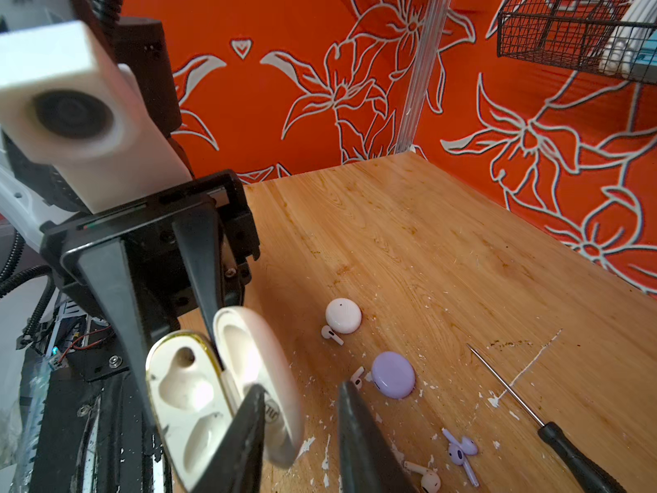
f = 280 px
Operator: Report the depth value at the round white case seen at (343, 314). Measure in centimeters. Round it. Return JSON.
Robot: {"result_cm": 38}
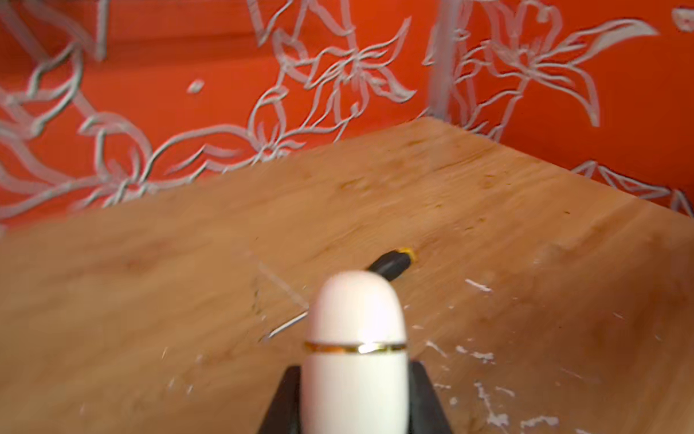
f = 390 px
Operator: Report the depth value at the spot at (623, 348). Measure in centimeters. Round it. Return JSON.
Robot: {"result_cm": 38}
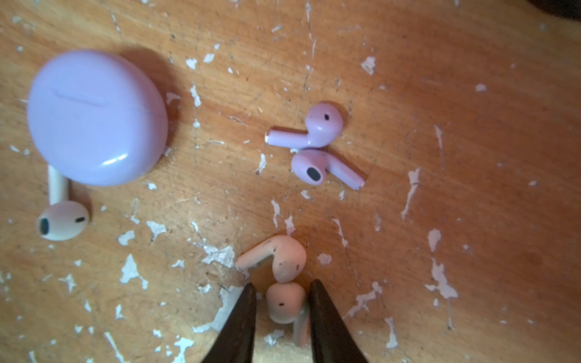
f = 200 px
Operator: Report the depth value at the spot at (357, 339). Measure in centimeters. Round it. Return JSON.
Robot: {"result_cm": 10}
